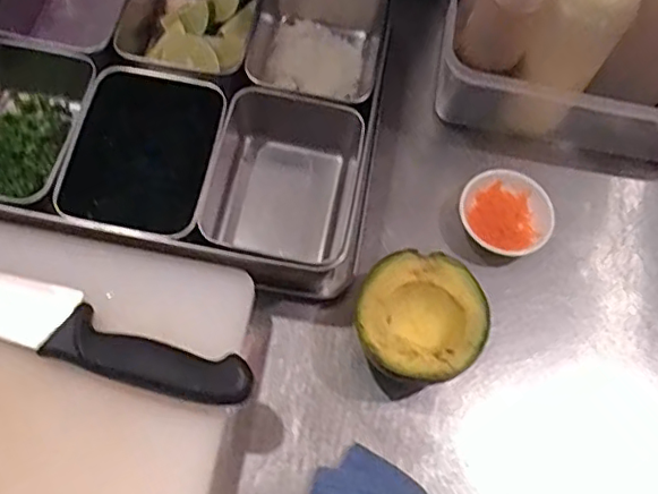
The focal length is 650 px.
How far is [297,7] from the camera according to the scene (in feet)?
1.95

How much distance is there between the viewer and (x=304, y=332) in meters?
0.49

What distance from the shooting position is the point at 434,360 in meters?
0.44

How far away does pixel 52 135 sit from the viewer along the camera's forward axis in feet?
1.73

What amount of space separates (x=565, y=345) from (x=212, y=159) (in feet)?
0.99

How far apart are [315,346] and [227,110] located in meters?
0.19

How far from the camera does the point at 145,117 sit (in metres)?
0.51

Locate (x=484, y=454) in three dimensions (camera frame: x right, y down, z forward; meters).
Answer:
(0.111, 0.149, 0.472)

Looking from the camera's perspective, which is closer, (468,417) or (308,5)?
(468,417)

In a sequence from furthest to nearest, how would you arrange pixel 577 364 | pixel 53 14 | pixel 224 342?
pixel 53 14
pixel 577 364
pixel 224 342

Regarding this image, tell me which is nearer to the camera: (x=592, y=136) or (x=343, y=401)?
(x=343, y=401)

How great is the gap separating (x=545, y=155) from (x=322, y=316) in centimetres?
25.5

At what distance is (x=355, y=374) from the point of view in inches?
19.09

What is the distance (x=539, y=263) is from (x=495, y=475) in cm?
16.8

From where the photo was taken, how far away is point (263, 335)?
48.5cm

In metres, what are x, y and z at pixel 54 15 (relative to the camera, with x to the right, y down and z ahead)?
(-0.246, -0.208, 0.569)

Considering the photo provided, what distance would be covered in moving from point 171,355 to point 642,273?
1.231 ft

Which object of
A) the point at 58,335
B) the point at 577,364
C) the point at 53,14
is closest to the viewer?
the point at 58,335

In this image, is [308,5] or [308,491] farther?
[308,5]

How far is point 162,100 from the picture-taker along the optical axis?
51.1cm

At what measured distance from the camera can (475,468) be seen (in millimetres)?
467

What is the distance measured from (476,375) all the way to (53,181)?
34.3 cm

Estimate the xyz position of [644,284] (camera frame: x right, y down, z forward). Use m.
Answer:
(0.251, 0.030, 0.530)
